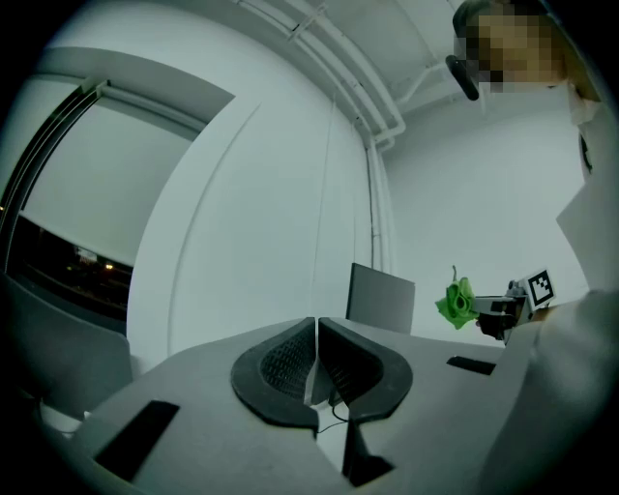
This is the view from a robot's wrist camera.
Q: Please tell me the depth of point [444, 196] as seen from the camera. Answer in inches. Number only.
A: 40.5
Q: Please tell me the depth of point [194, 284] as seen from the camera. Answer in inches. Number only.
A: 11.6
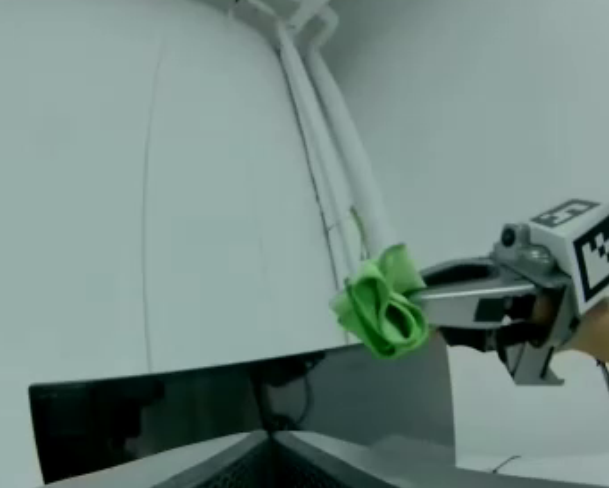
Q: Please tell me the depth of point [333, 295] as seen from the camera. Answer in inches. Number only.
A: 29.5
Q: Please tell me the depth of point [120, 378] as seen from the camera. Answer in inches. Number only.
A: 6.2
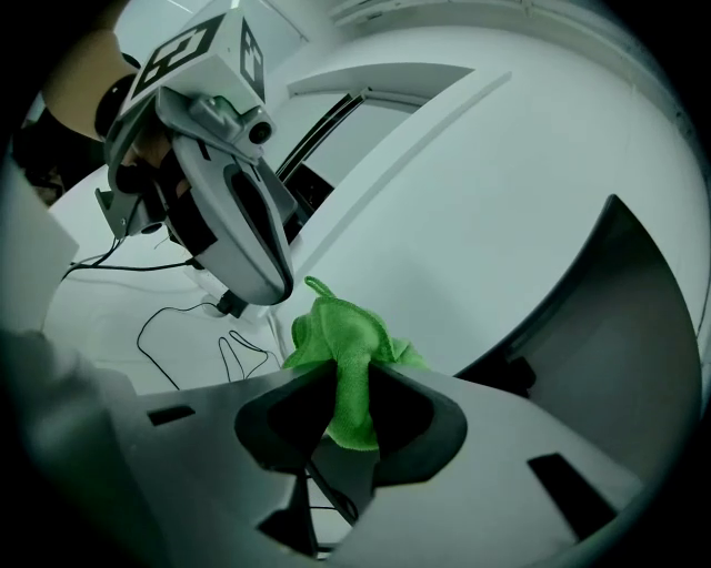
Q: Please tell me the depth of point [306, 148] as seen from the camera. Answer in inches. Number only.
A: 34.9
Q: Please tell me the depth of point [358, 217] as seen from the camera. Answer in inches. Number only.
A: 16.5
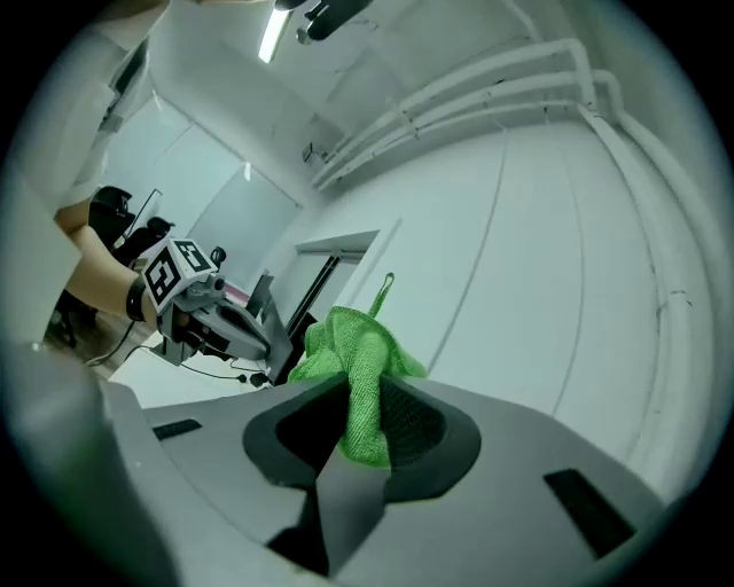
Q: Please tell me the depth of point [247, 261] as seen from the camera. Answer in inches. Number only.
A: 91.6
Q: Please tell me the depth of point [431, 305] as seen from the camera. Answer in inches. Number only.
A: 21.2
